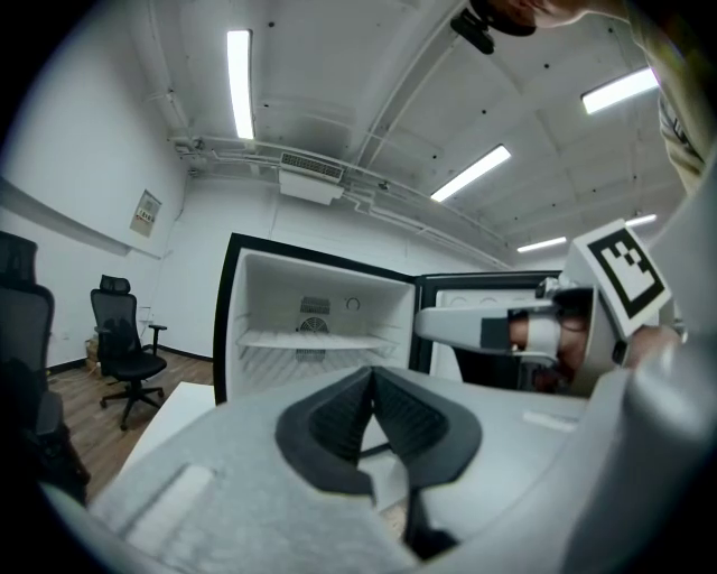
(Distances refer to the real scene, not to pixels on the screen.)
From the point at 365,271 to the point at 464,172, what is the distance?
2369mm

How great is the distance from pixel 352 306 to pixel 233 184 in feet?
11.41

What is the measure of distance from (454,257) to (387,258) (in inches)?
78.87

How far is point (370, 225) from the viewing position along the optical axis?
3232 mm

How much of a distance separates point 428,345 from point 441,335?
26.2 cm

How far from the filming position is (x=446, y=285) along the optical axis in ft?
1.14

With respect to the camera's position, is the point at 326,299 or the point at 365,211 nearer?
the point at 326,299

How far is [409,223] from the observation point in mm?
3064

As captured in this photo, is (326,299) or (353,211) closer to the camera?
(326,299)

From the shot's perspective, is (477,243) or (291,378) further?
(477,243)

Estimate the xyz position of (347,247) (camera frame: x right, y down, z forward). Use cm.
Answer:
(-28.0, -70.7, 305.3)

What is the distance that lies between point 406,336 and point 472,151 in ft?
10.54

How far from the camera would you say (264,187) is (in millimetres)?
2552

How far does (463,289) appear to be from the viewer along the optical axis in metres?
0.33

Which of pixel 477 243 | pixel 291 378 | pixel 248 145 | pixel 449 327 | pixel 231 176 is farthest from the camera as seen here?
pixel 477 243

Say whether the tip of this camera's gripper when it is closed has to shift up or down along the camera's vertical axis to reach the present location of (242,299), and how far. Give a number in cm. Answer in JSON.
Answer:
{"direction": "up", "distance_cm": 2.7}

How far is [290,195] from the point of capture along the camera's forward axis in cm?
259.6

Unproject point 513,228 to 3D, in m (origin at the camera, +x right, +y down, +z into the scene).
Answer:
(4.173, -1.595, 3.640)

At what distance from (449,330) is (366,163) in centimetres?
317.2

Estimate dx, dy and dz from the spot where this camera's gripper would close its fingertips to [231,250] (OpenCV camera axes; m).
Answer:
(-0.221, -0.110, 0.121)

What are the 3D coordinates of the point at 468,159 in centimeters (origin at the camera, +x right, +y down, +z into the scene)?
(176.6, -210.7, 216.4)

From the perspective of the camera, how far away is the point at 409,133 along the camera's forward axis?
1.96 metres

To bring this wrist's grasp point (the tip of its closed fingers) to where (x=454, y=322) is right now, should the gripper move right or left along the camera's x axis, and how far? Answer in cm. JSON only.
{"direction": "right", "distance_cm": 5.6}

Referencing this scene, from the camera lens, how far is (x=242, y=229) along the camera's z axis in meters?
2.40

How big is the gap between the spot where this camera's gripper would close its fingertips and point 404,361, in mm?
318

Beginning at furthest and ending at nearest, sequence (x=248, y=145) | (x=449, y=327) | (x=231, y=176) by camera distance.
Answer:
(x=231, y=176)
(x=248, y=145)
(x=449, y=327)

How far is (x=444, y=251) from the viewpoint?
389.7 centimetres
